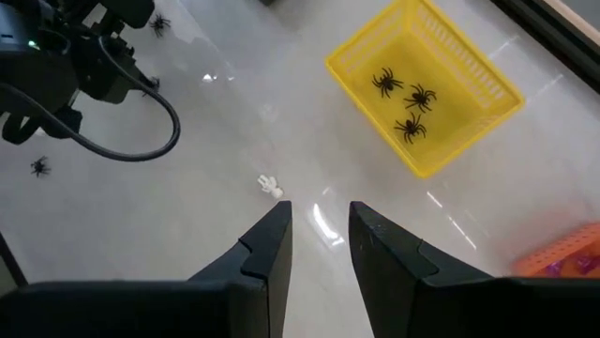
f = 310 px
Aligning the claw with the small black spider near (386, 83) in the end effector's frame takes 87 mm to the right and 25 mm up.
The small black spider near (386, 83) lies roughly 271 mm from the fingertips.
